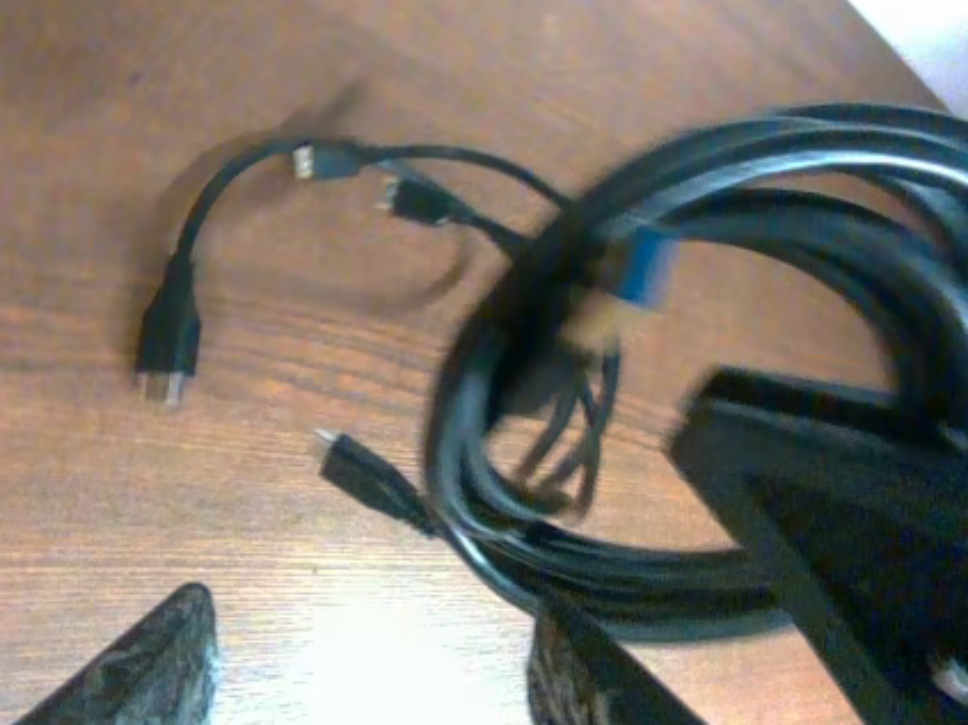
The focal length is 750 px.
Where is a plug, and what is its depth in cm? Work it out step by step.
Pixel: (170, 330)
Edges: (159, 401), (183, 257)
Span in the image = √((183 − 159)² + (401 − 257)²) = 146 px
True span ≈ 5.3 cm
Distance from the camera = focal length × true span / span in the image = 750 × 5.3 / 146 = 27.2 cm
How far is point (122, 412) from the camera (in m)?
0.26
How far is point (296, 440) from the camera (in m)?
0.30
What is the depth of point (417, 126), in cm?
34.6
